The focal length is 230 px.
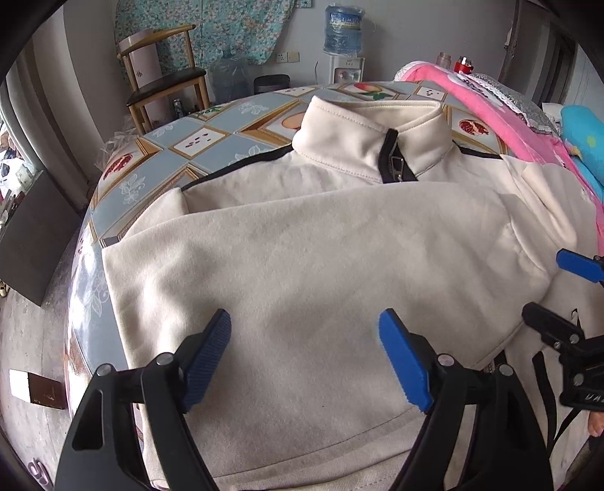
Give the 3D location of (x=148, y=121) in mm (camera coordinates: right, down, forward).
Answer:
(-930, -806, 1003)

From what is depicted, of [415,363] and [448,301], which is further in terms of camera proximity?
[448,301]

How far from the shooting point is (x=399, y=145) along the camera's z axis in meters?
0.204

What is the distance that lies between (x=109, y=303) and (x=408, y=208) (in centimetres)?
25.5

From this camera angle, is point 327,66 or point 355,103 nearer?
point 355,103

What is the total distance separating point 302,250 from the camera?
0.147 metres

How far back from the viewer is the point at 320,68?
4.278ft

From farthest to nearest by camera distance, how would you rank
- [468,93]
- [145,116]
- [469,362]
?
[145,116] > [468,93] > [469,362]

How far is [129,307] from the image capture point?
0.129 m

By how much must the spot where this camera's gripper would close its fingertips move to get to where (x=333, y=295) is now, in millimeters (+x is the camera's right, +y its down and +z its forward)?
(18, -11, 1)

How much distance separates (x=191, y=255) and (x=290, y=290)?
72 millimetres

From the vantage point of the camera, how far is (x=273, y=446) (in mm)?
86

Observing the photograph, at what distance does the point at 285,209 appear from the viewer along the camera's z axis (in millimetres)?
168

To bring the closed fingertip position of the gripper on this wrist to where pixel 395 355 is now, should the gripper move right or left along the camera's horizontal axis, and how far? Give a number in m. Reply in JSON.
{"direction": "right", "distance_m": 0.041}

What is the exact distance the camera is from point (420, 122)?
18.6 centimetres

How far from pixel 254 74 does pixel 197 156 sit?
5.061 feet

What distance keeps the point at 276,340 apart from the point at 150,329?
8.5cm

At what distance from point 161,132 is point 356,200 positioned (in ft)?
1.110

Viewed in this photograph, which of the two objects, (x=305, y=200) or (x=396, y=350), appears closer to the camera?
(x=396, y=350)

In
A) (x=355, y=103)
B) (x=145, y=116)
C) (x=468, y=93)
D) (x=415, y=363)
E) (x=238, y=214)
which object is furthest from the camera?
(x=145, y=116)

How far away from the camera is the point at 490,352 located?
0.351 feet

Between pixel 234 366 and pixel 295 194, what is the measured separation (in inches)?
5.51

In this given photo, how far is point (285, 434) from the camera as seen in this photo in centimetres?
9.0

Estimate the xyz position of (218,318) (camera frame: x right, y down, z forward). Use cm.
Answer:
(-3.9, 3.0, 10.0)

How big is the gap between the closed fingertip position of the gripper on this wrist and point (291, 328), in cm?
1.0

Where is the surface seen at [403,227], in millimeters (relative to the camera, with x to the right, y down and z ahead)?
(74, -19, 156)

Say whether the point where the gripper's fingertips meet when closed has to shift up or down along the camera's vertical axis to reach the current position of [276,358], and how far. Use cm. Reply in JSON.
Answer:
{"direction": "down", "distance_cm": 2.2}
